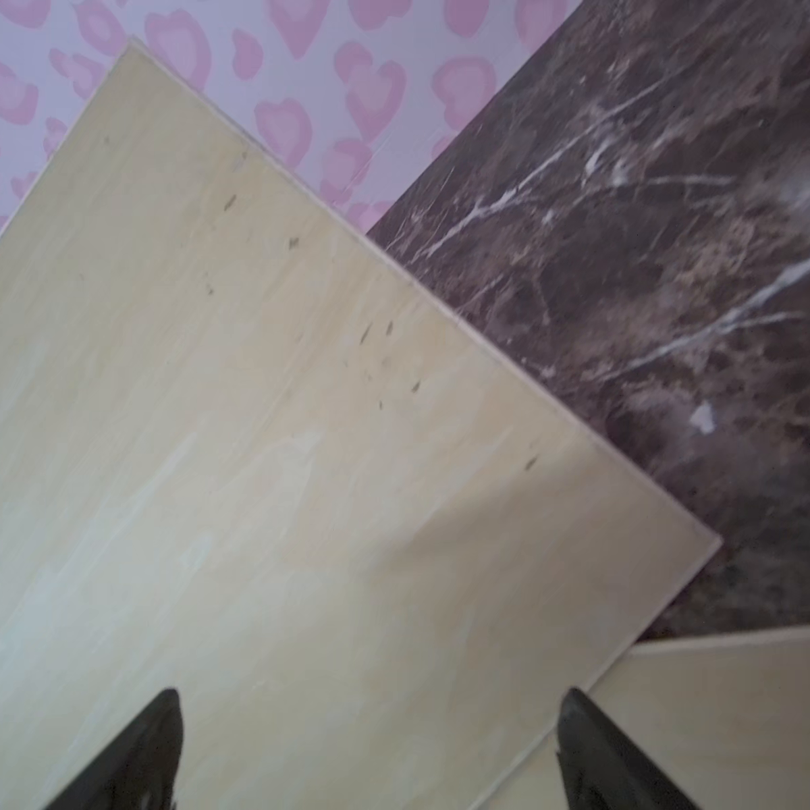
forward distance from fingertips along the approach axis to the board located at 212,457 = 95 millimeters
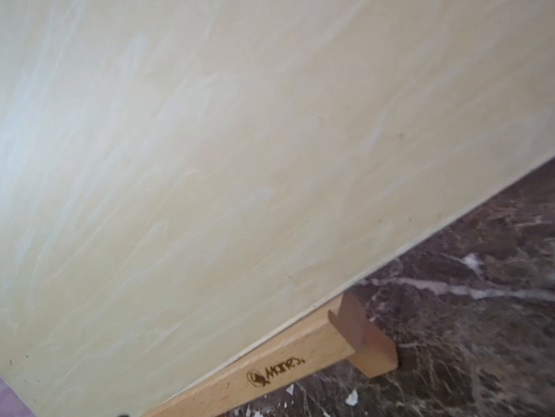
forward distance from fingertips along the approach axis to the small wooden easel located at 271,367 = 49 millimeters
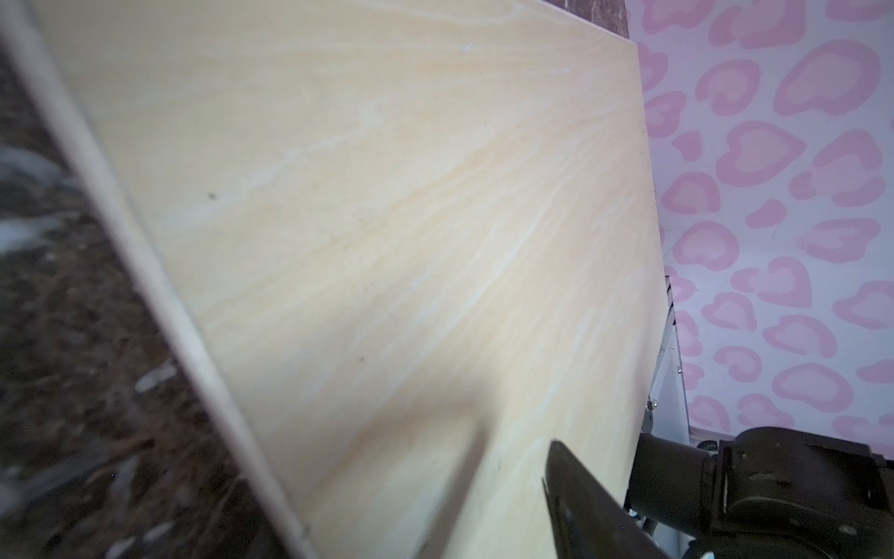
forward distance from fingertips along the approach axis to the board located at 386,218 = 12 millimeters
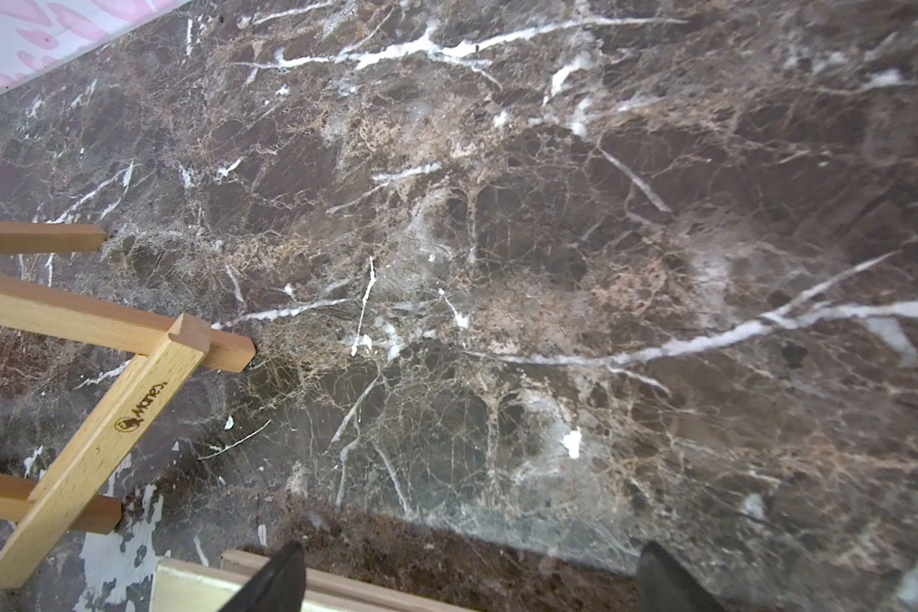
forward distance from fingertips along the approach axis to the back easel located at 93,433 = 95 millimeters
